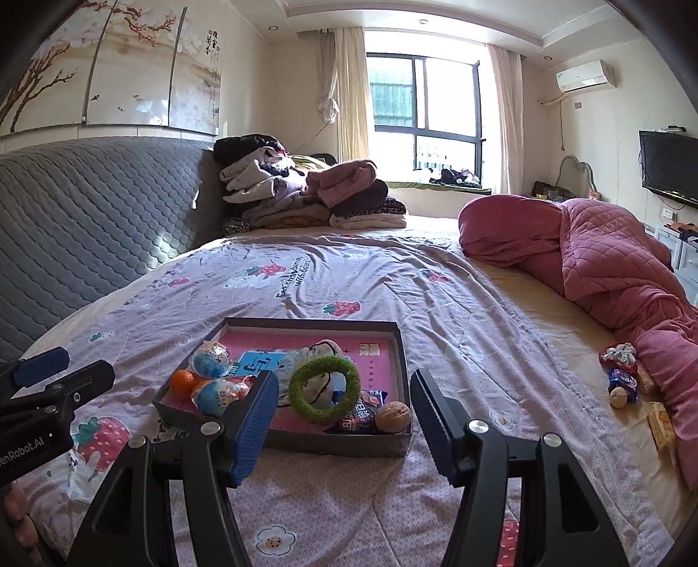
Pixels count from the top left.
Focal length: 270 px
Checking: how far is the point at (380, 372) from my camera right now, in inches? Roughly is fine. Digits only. 14
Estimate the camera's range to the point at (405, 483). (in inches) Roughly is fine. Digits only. 8
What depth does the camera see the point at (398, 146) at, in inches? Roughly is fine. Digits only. 119
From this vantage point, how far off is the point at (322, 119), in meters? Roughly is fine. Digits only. 2.33
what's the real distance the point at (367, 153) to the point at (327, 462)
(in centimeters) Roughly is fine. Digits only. 273
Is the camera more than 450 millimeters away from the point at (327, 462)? No
